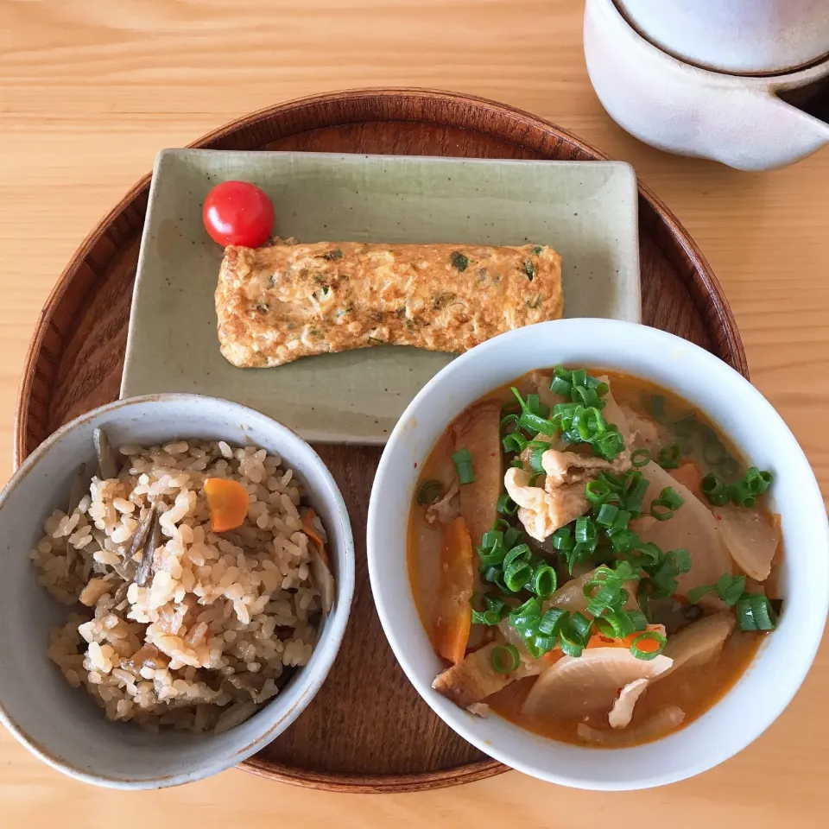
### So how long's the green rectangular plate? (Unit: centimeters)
20.8 cm

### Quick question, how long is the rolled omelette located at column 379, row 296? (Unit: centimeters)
13.8 cm

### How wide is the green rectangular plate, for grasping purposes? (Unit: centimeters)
11.0 cm

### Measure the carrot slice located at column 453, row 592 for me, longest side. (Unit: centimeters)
4.6 cm

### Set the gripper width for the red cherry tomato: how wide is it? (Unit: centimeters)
2.6 cm

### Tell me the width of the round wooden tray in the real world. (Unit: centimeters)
28.2 cm

